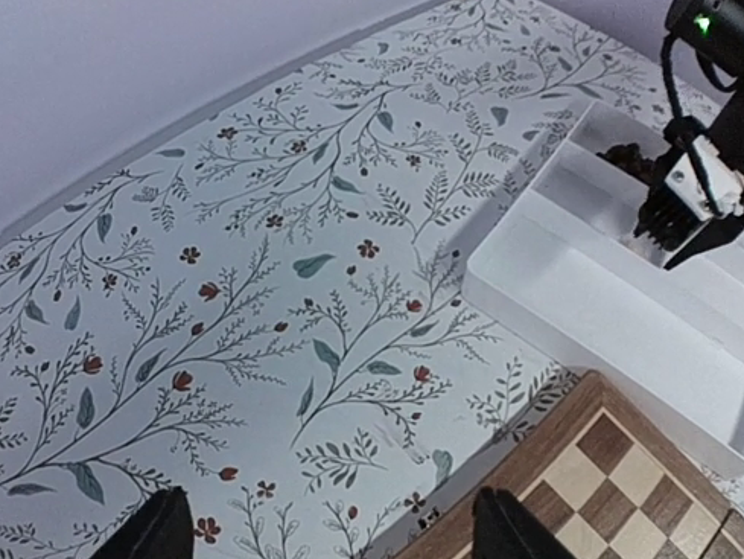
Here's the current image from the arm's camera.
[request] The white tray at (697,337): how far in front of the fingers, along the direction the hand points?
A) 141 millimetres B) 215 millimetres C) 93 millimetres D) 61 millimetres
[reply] B) 215 millimetres
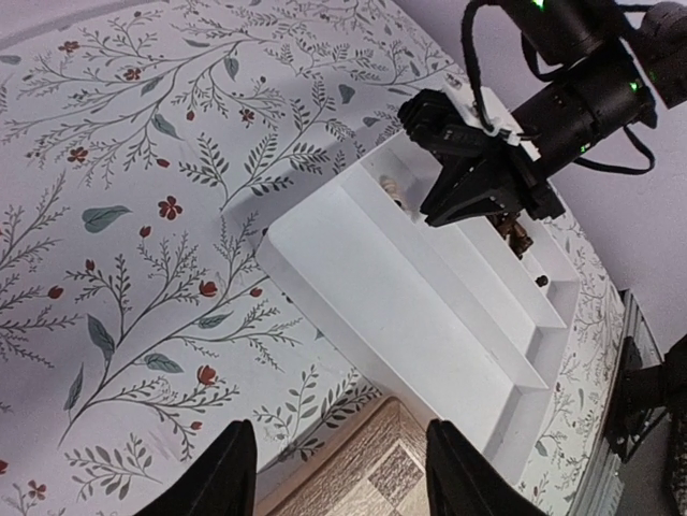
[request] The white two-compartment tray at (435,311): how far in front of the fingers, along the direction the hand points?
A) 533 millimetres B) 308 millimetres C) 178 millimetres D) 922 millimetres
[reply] C) 178 millimetres
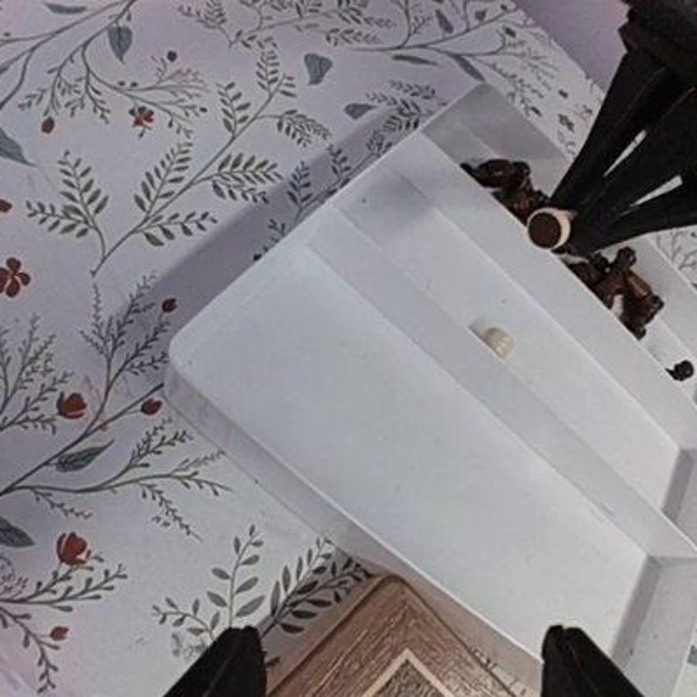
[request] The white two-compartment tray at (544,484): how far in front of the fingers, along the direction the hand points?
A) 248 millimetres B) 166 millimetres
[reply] B) 166 millimetres
